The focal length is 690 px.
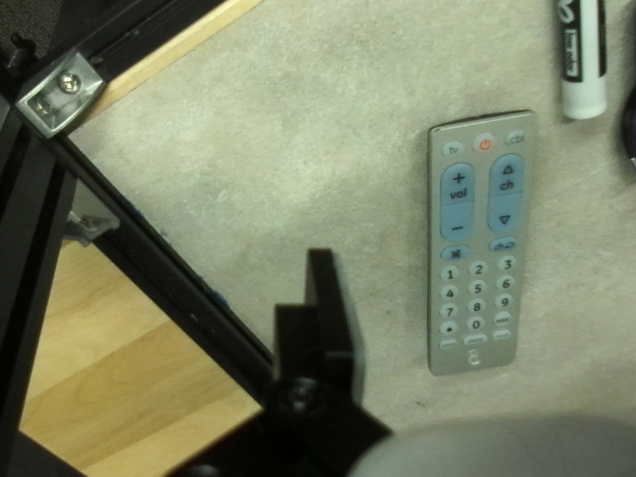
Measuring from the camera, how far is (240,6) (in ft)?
0.920

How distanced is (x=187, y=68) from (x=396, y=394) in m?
0.249

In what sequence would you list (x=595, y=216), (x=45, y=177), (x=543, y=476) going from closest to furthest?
1. (x=543, y=476)
2. (x=45, y=177)
3. (x=595, y=216)

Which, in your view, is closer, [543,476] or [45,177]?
[543,476]

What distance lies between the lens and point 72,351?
372mm

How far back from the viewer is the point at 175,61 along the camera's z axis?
0.943 feet

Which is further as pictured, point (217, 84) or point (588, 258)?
point (588, 258)

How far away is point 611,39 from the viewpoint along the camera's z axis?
32.0cm

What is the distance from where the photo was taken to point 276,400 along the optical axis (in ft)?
0.344

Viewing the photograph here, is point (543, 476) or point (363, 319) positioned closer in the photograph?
point (543, 476)

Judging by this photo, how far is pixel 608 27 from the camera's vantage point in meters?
0.317

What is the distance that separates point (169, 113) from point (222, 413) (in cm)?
20.6

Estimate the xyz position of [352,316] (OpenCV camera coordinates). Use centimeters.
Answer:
(0.6, 1.4, 12.6)

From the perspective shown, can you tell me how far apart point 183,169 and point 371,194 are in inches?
3.71

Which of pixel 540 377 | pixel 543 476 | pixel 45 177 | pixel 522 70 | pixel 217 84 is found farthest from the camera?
pixel 540 377

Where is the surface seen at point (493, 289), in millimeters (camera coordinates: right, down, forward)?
(89, 27, 363)

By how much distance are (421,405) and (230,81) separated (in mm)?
255

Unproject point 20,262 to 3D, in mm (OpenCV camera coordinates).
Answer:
(-99, 8, 220)

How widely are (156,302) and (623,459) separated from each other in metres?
0.280

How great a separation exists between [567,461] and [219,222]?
273 mm

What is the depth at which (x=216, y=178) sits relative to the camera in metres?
0.324

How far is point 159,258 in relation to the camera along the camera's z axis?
1.073 ft

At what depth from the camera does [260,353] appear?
38.1cm
